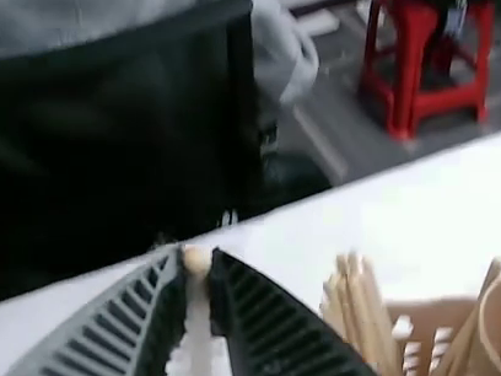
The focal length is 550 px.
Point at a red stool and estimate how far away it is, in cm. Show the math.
Pixel: (403, 97)
Edge pixels: (365, 49), (487, 59)
Size in pixels = sqrt((487 - 365)^2 + (59 - 49)^2) = 122 px
True size ≈ 37.2 cm
Distance from the camera = focal length * true size / size in pixels = 550 * 37.2 / 122 = 167.7 cm
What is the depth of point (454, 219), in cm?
52.6
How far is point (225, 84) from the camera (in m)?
0.732
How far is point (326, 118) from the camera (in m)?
1.861
